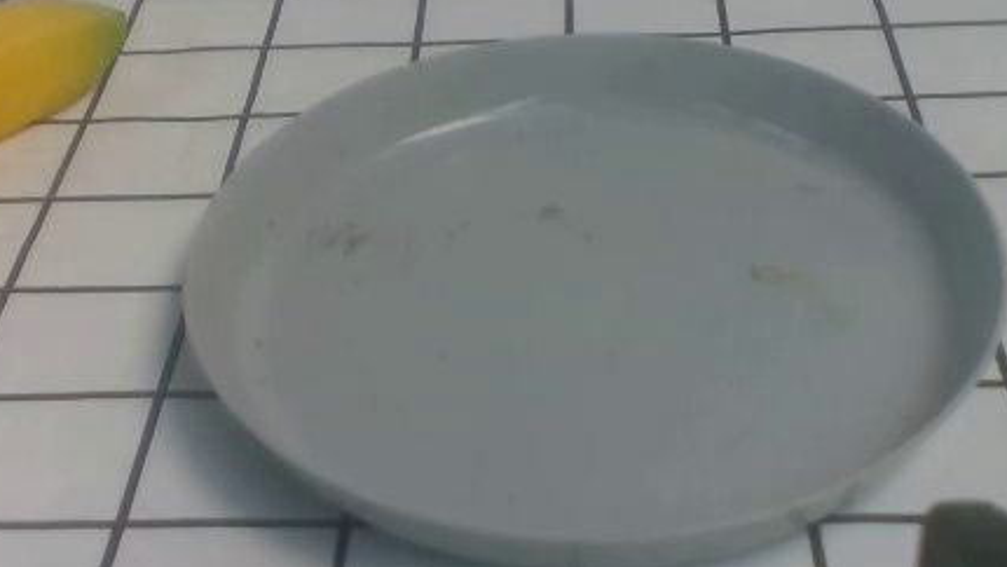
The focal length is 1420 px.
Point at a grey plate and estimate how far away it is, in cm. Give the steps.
Location: (565, 301)
Opposite edges: (186, 303), (1003, 303)
Apparent size = 1003 - 186 = 817 px
True size ≈ 18.3 cm
Depth = focal length * true size / apparent size = 1420 * 18.3 / 817 = 31.8 cm
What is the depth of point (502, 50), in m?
0.41
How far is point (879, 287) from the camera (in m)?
0.34
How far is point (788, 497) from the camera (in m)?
0.29
